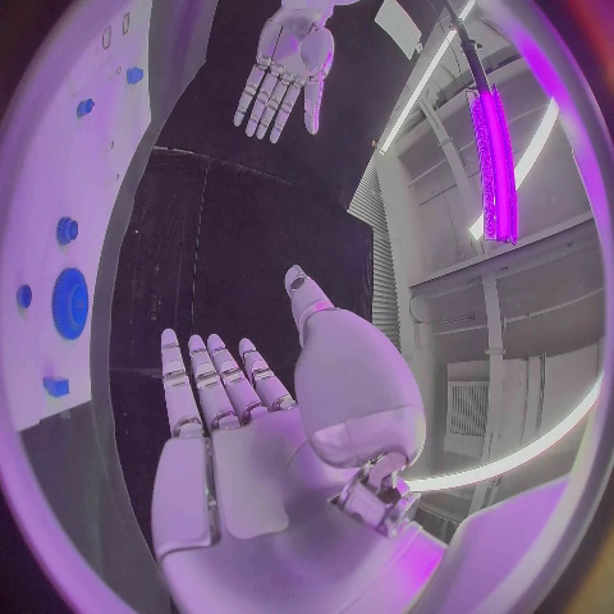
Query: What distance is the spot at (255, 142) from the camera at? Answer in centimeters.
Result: 71.0 centimeters.
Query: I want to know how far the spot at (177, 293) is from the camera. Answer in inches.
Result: 25.0 inches.
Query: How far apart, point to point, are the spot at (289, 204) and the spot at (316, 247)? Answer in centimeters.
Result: 24.8 centimeters.
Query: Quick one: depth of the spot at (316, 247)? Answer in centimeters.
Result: 95.4 centimeters.
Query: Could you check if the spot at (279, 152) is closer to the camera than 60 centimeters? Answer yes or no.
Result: No.
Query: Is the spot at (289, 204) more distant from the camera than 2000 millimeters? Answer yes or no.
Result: No.
